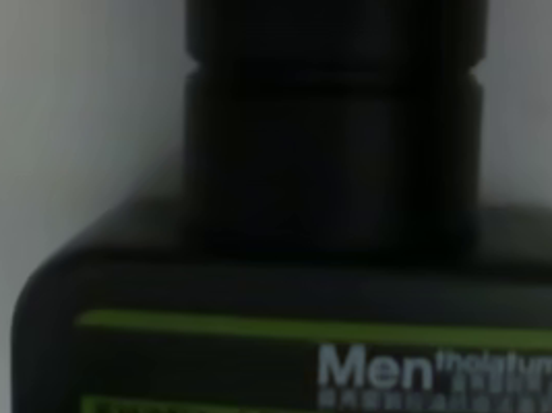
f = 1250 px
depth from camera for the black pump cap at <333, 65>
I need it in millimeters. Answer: Around 127 mm
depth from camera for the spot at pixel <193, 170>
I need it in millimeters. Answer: Around 134 mm
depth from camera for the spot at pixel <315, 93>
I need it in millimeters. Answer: Around 128 mm
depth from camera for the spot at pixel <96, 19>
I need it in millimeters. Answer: Around 155 mm
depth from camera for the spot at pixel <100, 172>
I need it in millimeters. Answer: Around 159 mm
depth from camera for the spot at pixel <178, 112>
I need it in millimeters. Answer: Around 156 mm
